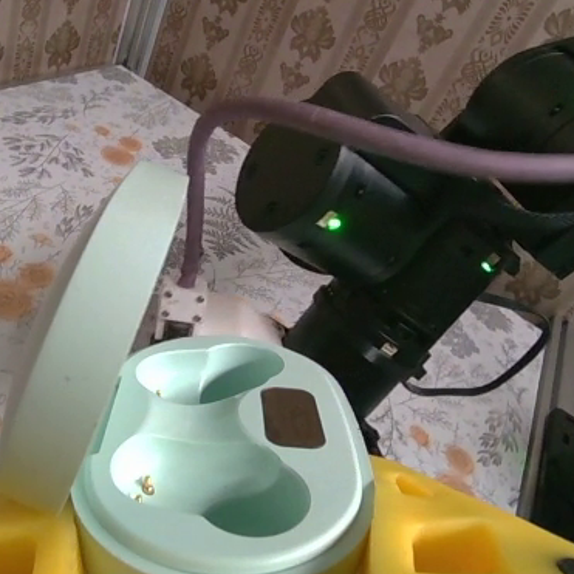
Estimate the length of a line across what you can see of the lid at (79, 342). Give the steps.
Physical span ~ 4.6 cm
Endpoints: (19, 500), (149, 162)
Span in the image = sqrt((149 - 19)**2 + (500 - 162)**2) = 362 px
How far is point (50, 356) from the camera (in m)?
0.064
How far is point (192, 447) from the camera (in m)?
0.083
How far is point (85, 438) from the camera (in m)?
0.066
